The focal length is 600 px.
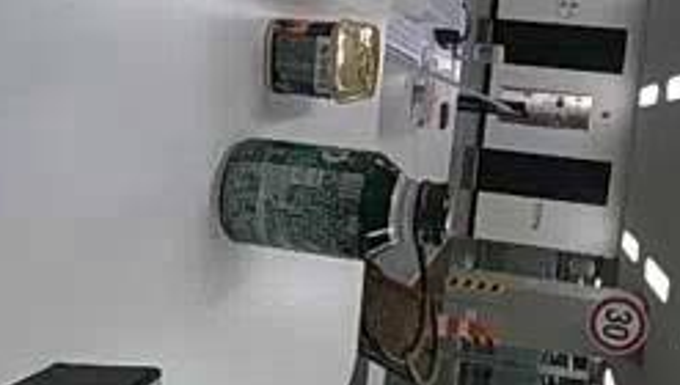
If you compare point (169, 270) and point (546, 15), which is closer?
point (169, 270)

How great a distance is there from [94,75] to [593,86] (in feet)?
30.85

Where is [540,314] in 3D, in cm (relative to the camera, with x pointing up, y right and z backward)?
(-151.0, 245.8, -713.2)

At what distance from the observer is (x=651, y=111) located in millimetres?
7598

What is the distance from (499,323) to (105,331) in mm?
7485

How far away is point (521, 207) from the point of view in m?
9.28

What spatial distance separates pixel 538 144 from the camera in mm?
9050

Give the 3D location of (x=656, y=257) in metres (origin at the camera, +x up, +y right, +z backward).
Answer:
(-0.785, 3.715, -6.583)

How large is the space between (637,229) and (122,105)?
8.65 m

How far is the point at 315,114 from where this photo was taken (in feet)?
1.57

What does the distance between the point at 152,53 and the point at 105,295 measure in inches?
4.23

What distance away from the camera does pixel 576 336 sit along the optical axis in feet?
22.98

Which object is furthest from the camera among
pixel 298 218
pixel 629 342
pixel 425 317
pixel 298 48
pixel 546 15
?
pixel 546 15

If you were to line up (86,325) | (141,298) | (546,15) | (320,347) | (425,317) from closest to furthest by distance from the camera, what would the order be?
(86,325)
(141,298)
(320,347)
(425,317)
(546,15)

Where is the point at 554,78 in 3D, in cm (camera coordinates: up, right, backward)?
(177.2, 332.9, -881.3)

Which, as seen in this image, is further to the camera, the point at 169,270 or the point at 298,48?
the point at 298,48

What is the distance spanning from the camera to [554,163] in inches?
354.05

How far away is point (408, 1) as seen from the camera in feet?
1.45

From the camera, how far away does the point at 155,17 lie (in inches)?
11.09

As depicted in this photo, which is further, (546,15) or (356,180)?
(546,15)

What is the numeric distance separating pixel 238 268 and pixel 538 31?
9328 mm

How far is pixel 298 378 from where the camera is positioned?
52.7 centimetres

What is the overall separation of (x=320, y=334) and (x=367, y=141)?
0.20m
